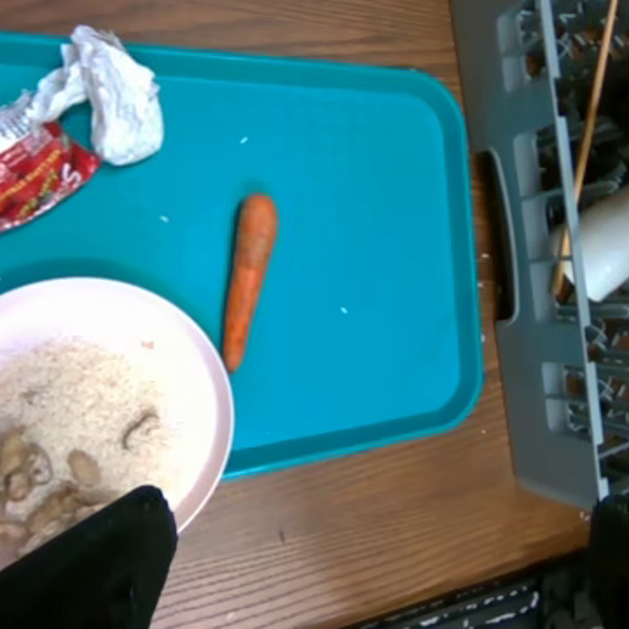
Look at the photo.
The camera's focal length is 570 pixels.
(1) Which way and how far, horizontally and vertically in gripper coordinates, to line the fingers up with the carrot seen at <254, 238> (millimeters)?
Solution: 91 mm to the left, 55 mm down
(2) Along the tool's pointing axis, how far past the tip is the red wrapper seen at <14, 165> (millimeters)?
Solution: ~276 mm
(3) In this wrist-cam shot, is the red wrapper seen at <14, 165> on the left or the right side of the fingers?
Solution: left
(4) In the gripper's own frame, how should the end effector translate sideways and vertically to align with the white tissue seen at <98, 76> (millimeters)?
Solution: 167 mm to the left, 53 mm up
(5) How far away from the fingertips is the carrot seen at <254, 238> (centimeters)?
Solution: ~33.1 cm
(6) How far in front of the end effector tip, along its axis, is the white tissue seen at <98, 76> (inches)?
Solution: ~11.3 in
